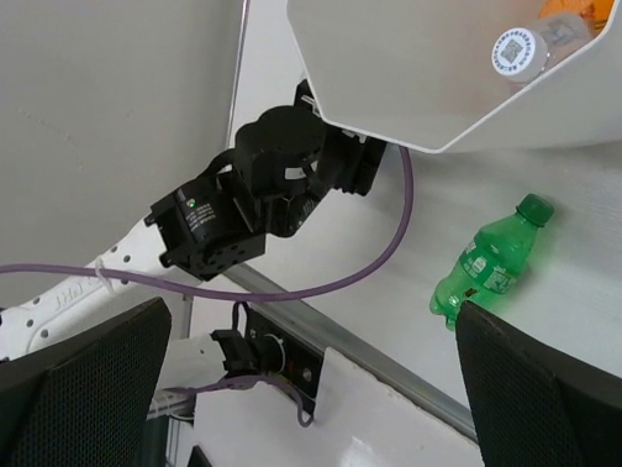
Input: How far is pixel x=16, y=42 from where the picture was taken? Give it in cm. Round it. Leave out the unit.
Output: 72
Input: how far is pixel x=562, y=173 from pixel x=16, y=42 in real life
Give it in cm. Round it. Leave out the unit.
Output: 75
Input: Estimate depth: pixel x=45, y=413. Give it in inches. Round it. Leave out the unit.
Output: 3
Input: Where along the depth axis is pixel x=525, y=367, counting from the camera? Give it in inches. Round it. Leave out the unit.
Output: 4
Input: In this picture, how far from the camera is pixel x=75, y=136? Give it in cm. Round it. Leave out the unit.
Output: 81
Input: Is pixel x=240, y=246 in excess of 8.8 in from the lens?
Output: yep
